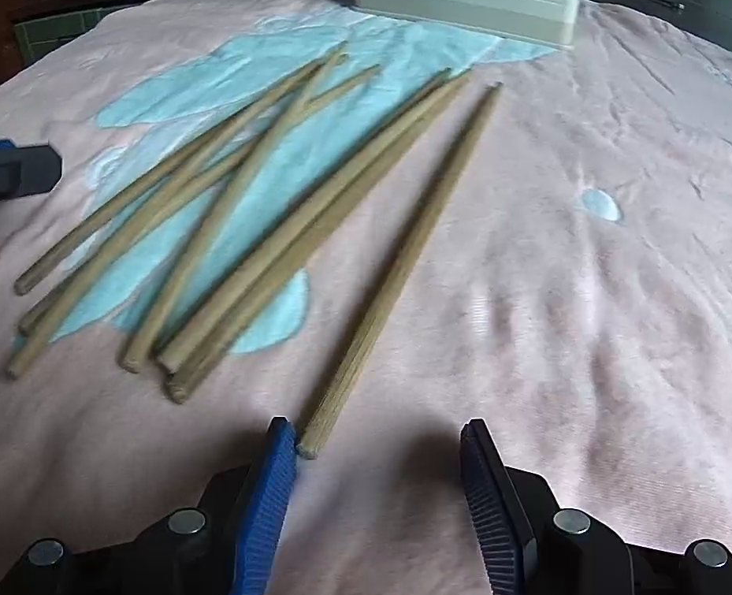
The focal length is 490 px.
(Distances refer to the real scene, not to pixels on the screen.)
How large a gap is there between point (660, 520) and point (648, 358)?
56mm

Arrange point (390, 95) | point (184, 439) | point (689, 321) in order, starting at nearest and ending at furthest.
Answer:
point (184, 439) → point (689, 321) → point (390, 95)

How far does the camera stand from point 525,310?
15.5 cm

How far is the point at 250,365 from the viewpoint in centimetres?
14.3

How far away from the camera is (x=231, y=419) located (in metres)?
0.131

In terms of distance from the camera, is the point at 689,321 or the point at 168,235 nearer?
the point at 689,321

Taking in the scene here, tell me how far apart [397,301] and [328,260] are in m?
0.031

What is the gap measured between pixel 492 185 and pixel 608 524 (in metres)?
0.143

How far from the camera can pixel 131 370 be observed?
0.141m

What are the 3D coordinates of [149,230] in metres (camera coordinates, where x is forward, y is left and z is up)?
(0.186, 0.090, 0.028)

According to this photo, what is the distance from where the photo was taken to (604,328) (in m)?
0.149

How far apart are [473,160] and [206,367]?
0.483ft

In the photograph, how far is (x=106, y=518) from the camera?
0.360 feet

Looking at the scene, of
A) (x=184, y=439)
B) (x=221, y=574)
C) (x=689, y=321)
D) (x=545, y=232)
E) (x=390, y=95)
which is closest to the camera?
(x=221, y=574)

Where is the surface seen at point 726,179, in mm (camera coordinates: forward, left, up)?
(213, -203, 69)

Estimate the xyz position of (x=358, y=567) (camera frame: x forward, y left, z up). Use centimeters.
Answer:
(10.5, 0.2, -6.5)

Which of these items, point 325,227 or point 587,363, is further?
point 325,227

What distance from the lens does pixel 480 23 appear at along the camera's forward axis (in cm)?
33.6

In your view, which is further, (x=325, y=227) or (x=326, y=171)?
(x=326, y=171)

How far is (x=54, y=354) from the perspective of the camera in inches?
5.74

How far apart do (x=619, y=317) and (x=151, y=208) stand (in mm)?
189

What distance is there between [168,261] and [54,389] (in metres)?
0.065

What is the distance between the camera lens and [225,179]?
20.8 centimetres
